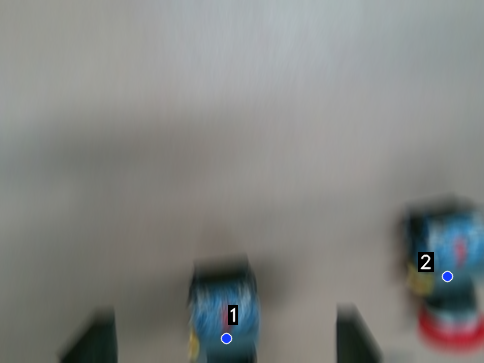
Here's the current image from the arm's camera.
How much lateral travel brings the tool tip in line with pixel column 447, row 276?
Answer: right: 11.8 cm
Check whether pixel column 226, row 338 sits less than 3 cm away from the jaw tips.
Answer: no
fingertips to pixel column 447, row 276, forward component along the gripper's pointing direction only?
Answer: 3.8 cm
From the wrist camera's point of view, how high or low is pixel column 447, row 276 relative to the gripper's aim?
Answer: up: 0.5 cm
